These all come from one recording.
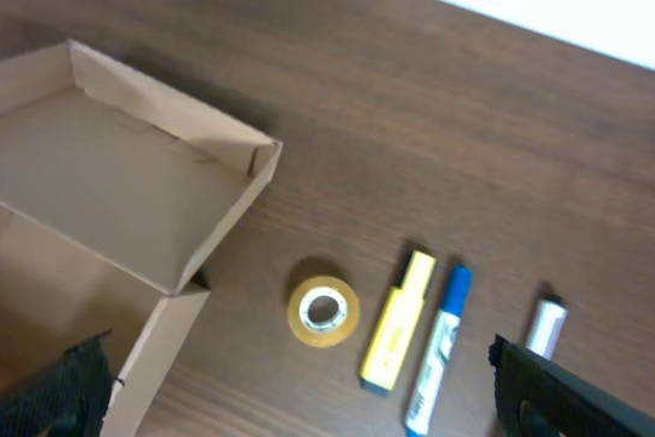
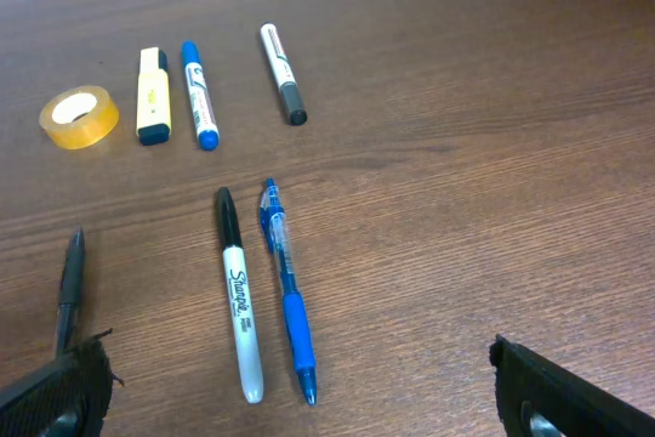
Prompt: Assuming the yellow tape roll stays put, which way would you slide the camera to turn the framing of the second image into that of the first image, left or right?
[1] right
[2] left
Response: [2] left

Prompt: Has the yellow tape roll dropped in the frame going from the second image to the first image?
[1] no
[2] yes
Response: [2] yes

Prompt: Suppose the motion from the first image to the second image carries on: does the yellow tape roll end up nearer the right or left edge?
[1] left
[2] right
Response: [1] left

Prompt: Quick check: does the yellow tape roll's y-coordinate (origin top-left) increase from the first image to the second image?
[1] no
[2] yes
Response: [1] no

